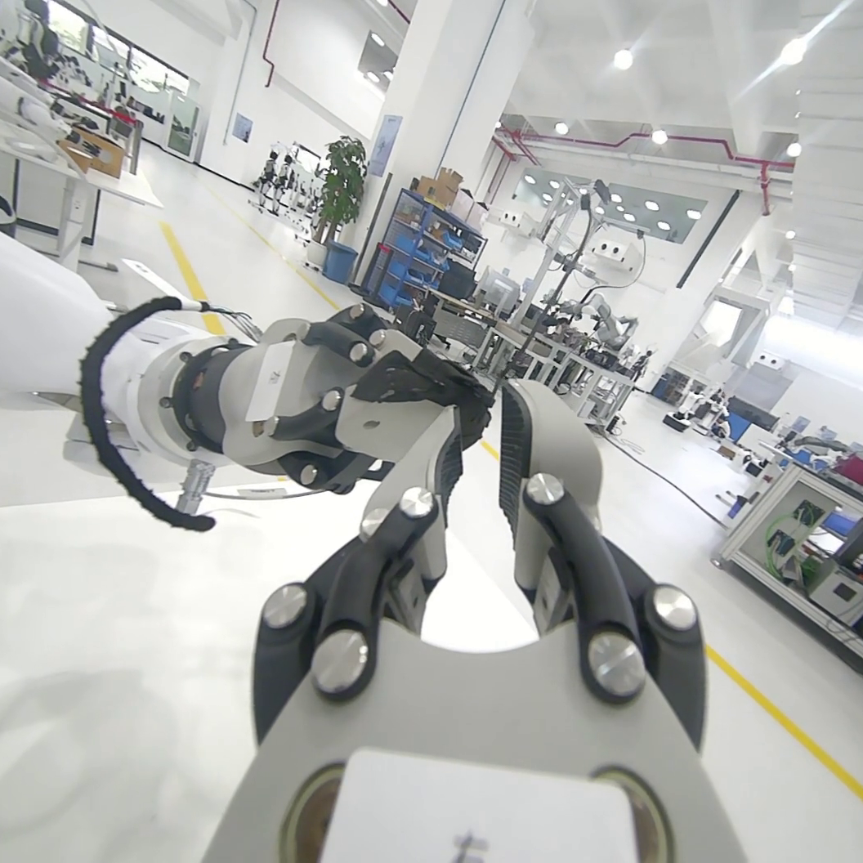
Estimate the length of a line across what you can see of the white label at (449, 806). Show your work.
True span ≈ 3.4 cm
Edge pixels: (336, 806), (629, 806)
Span in the image = 629 − 336 = 293 px
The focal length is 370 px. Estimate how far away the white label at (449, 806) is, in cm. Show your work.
Depth = focal length × true span / span in the image = 370 × 3.4 / 293 = 4.3 cm
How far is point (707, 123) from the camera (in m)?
4.539
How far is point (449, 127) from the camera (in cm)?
445.2
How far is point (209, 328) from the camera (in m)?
2.272
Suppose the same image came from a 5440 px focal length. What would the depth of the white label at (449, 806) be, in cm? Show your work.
Depth = focal length × true span / span in the image = 5440 × 3.4 / 293 = 63.1 cm
